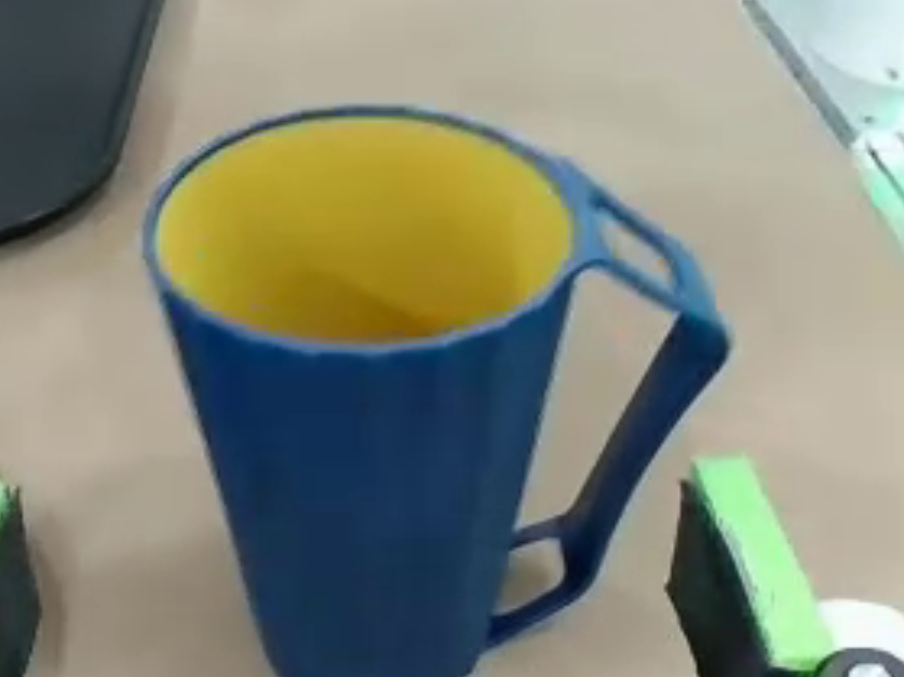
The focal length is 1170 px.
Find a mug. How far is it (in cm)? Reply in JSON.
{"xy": [364, 267], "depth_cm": 25.6}
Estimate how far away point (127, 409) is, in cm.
33.5
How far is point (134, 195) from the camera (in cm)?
43.0
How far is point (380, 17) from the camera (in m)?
0.550
